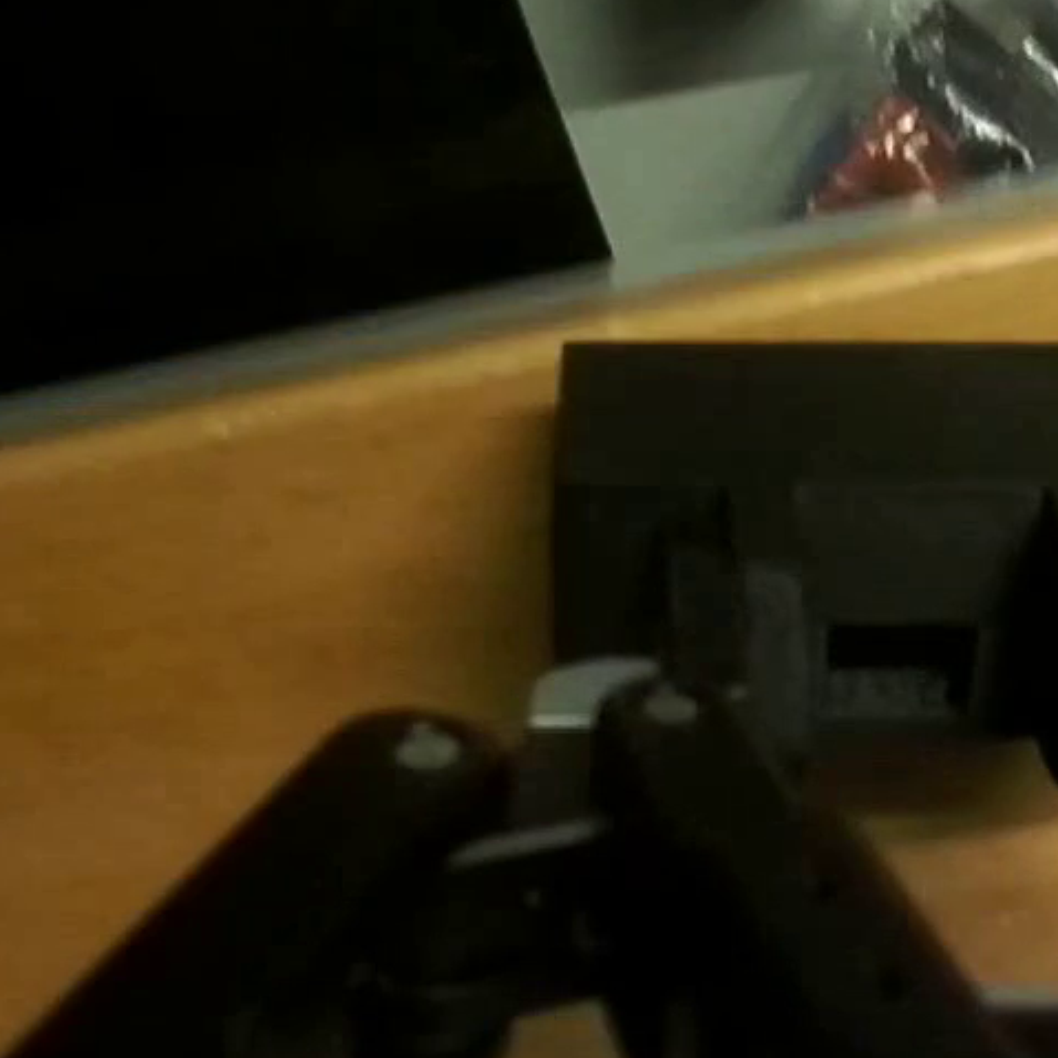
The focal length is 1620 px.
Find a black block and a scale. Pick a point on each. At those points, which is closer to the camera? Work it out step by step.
Black block: pixel (926, 416), depth ≈ 17.4 cm
Scale: pixel (98, 45), depth ≈ 30.4 cm
Comparison: 17.4 < 30.4
Answer: black block
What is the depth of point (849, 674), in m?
0.17
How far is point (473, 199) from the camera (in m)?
0.31
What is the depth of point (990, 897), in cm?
21.9
